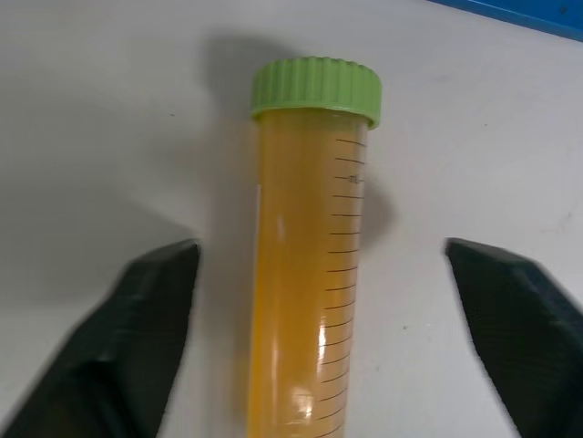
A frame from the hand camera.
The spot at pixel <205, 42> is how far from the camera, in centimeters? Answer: about 10.6 centimeters
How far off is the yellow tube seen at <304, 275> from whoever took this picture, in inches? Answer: about 3.7 inches
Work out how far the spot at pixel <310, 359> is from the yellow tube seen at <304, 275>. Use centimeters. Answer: about 2.3 centimeters
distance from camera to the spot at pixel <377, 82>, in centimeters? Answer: about 9.6 centimeters
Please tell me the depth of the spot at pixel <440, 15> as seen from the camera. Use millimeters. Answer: about 124 millimeters
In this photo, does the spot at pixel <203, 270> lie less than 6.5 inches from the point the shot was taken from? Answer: yes
